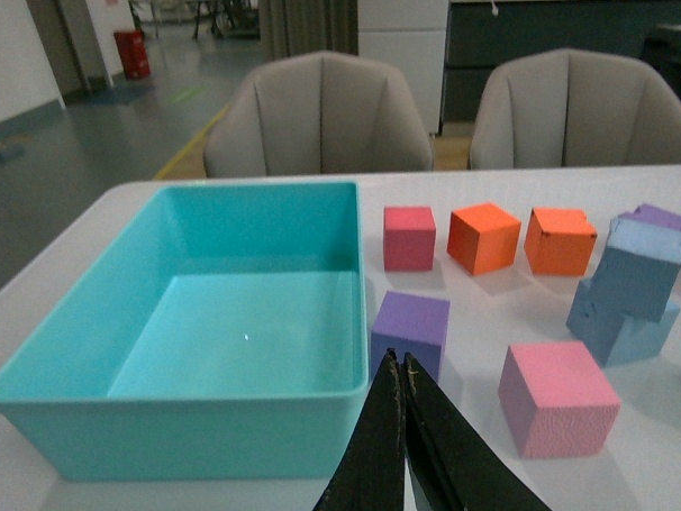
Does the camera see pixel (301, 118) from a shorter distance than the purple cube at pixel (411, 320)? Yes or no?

No

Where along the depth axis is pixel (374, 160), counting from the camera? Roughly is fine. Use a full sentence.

The camera is separated from pixel (374, 160) by 99 cm.

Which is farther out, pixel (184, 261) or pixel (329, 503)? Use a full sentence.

Between pixel (184, 261) and pixel (329, 503), the greater distance from the camera belongs to pixel (184, 261).

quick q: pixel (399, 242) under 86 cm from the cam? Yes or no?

Yes

